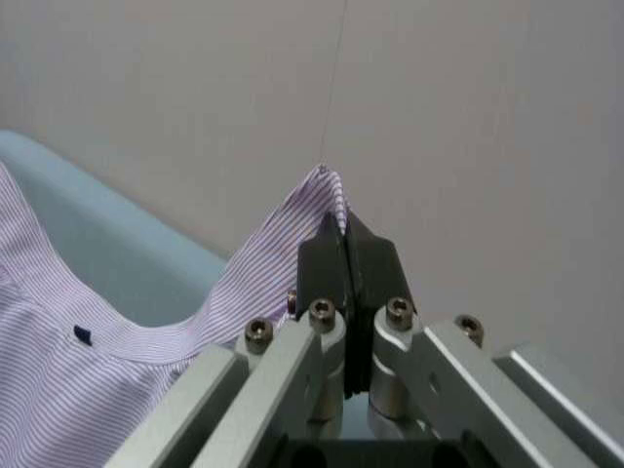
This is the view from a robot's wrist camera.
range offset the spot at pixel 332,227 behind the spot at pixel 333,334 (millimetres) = 38
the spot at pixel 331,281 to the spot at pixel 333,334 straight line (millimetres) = 19
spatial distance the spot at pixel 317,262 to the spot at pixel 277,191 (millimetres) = 567
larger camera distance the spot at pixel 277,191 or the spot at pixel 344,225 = spot at pixel 277,191
